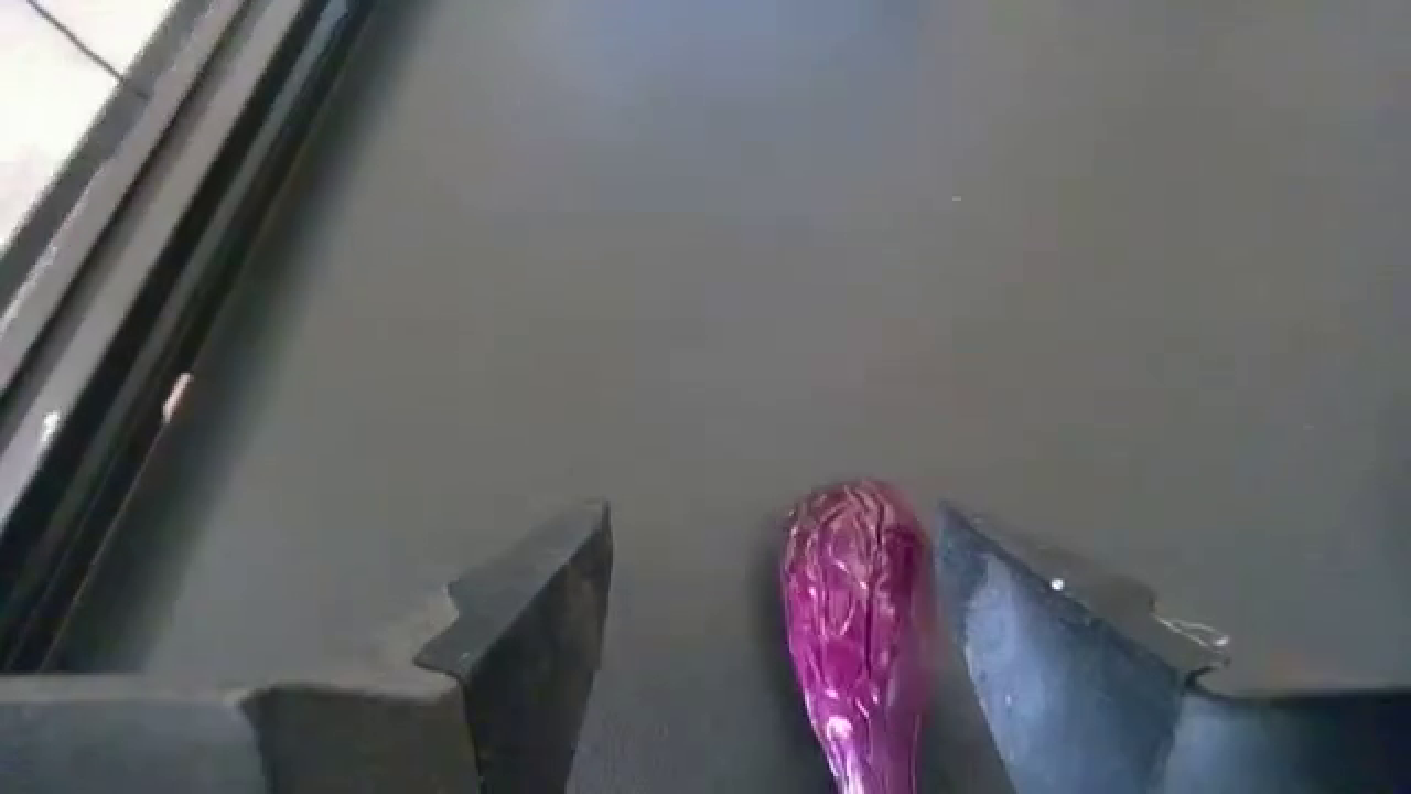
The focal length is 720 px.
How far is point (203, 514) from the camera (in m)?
0.129
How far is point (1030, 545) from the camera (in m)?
0.089
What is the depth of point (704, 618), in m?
0.122
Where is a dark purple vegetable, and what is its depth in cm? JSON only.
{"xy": [849, 629], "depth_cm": 10.7}
